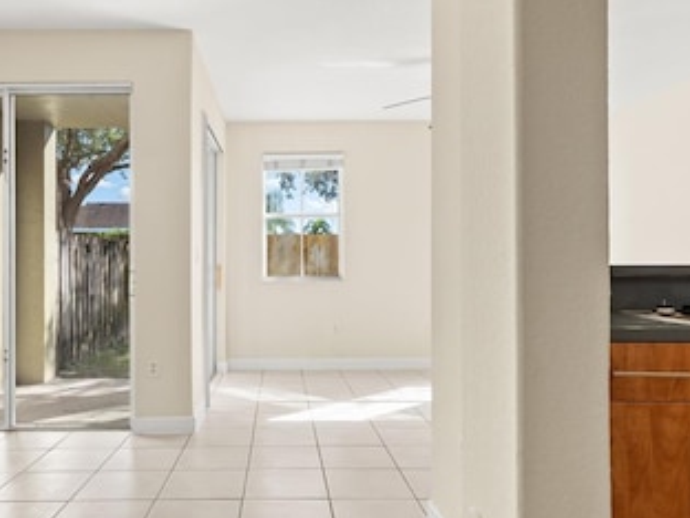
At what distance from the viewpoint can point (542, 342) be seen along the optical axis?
5.06 ft

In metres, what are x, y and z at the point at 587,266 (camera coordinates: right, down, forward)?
(0.55, 0.02, 1.56)

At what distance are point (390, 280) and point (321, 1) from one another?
3.87 meters

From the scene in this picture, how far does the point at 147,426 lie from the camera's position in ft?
14.3

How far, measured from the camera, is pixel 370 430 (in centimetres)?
459

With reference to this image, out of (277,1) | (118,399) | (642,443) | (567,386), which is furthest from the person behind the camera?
(118,399)

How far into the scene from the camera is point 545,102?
1554 millimetres

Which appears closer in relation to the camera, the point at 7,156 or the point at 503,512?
the point at 503,512

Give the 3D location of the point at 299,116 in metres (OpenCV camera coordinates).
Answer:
(-0.52, -1.56, 7.18)

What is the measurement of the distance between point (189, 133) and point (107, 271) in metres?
1.14

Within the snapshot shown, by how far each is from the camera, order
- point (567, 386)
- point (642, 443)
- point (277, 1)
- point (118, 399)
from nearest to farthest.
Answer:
point (567, 386) < point (642, 443) < point (277, 1) < point (118, 399)

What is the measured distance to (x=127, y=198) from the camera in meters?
4.58

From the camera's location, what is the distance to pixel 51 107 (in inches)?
179

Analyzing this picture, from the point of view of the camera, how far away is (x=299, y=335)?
7.39 m

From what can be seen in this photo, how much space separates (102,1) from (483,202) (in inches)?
126

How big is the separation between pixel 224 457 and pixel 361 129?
15.1 ft

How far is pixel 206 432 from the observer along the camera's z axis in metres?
4.43

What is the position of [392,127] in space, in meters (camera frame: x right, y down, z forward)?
(0.51, -1.49, 7.53)

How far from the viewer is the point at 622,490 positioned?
2036mm

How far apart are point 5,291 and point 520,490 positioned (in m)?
3.99

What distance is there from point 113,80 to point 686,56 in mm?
4420

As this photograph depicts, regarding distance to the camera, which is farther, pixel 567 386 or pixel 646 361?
pixel 646 361

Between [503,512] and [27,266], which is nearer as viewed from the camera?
[503,512]
